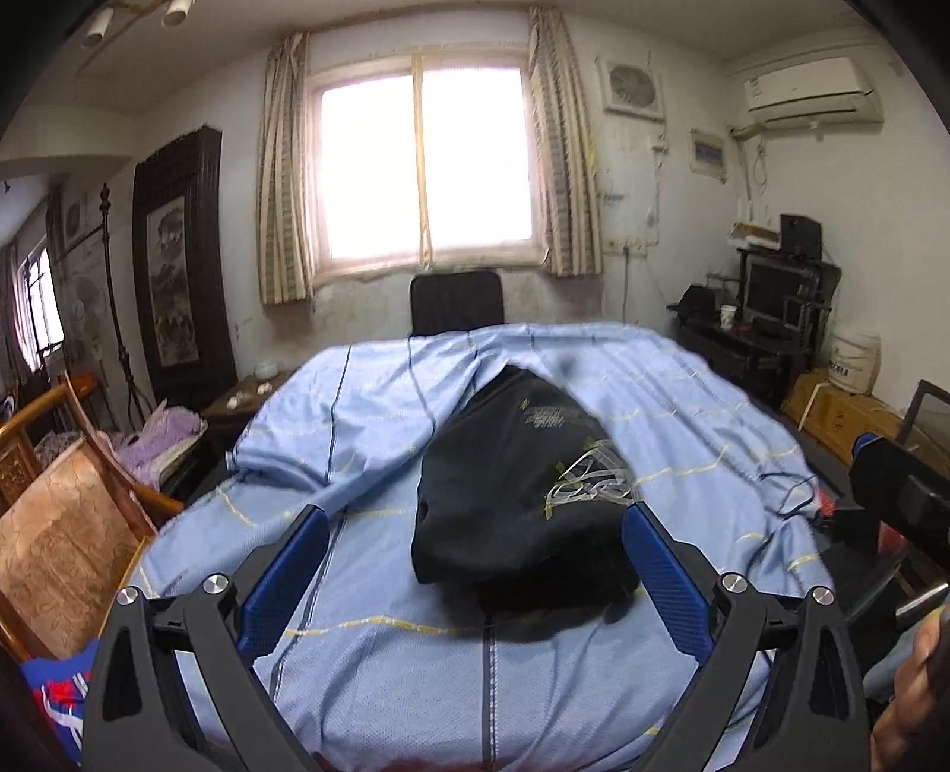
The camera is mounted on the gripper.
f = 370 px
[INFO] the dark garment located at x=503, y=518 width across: 154 millimetres
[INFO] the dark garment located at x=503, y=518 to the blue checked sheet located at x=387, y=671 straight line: 132 millimetres
